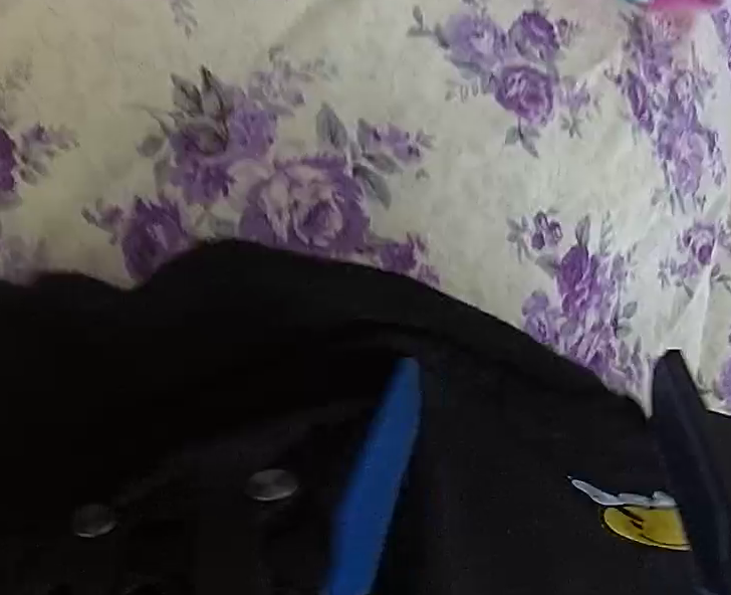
Give the depth of the black pants seen at (156, 359) relative to the camera. Measure in centimeters.
Approximately 11.7 centimeters.
What depth would a depth sensor at the camera report for the spot at pixel (477, 429)? Measure in centimeters.
I'd say 14.0 centimeters.
The spot at pixel (714, 483) is it farther from camera than the spot at pixel (119, 360)? (yes/no)
No
